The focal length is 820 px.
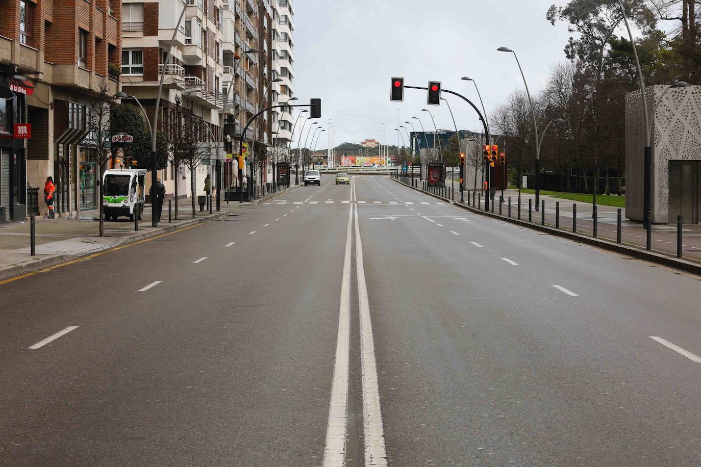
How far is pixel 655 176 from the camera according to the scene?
109 feet

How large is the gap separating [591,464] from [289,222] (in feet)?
98.4

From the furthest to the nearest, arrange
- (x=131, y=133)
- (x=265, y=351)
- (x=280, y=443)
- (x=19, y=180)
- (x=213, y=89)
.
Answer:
(x=213, y=89) → (x=131, y=133) → (x=19, y=180) → (x=265, y=351) → (x=280, y=443)

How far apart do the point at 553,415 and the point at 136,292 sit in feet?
27.5

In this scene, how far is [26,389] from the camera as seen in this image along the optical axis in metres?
6.57

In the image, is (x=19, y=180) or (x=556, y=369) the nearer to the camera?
(x=556, y=369)

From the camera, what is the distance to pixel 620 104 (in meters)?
73.4

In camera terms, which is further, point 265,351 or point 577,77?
point 577,77

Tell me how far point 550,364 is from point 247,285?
6853 mm

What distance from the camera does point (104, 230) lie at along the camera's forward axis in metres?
27.3

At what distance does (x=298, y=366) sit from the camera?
24.2 feet

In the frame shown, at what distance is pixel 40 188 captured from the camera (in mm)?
34750

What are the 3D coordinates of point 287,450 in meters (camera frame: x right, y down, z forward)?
(-0.39, 1.34, 5.03)

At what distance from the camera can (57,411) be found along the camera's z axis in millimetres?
5910

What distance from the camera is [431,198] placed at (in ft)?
231

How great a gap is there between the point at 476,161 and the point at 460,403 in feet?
246

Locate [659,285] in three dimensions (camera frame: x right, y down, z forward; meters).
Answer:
(5.38, 0.90, 14.20)

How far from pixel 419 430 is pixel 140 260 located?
1367cm

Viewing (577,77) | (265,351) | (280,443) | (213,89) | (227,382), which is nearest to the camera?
(280,443)

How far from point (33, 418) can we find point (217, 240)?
61.7 ft

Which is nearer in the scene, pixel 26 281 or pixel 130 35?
pixel 26 281

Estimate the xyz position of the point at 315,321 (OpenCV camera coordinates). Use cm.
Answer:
(-43, 107, 987)

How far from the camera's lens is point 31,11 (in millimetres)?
33000
